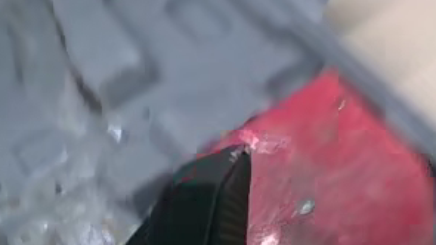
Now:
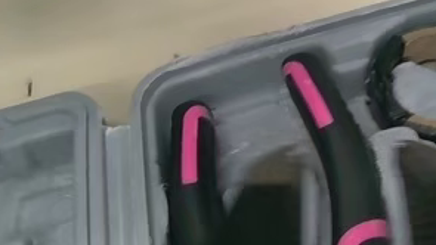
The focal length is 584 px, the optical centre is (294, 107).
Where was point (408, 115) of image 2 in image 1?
out of view
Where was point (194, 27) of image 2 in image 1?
out of view
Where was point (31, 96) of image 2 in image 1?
out of view
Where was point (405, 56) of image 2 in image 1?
out of view
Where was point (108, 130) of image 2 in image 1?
out of view
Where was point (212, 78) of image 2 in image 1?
out of view
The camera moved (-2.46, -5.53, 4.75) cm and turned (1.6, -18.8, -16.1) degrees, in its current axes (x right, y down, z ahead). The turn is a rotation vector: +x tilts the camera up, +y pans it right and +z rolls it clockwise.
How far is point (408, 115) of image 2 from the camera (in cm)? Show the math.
Same point in image 1: out of view, so can't triangulate
Estimated depth ≈ 16.6 cm
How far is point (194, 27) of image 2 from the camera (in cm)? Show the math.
Same point in image 1: out of view, so can't triangulate
Estimated depth ≈ 22.4 cm
